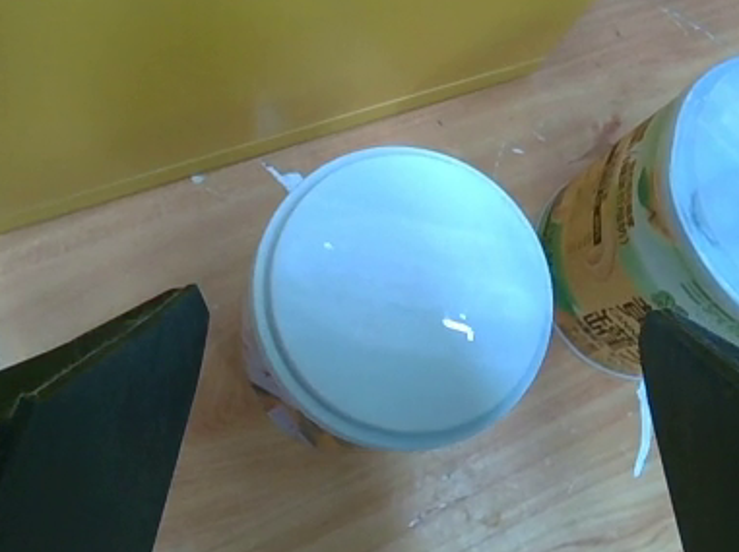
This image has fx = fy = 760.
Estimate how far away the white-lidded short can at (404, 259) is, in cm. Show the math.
Real span ≈ 6.5 cm
Opposite edges: (388, 450), (414, 147)
Span in pixels = √((414 − 388)² + (450 − 147)²) = 304 px
Depth = focal length × real span / span in pixels = 760 × 6.5 / 304 = 16.2 cm
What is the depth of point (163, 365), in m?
0.129
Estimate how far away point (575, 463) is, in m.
0.236
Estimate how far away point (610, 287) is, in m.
0.210
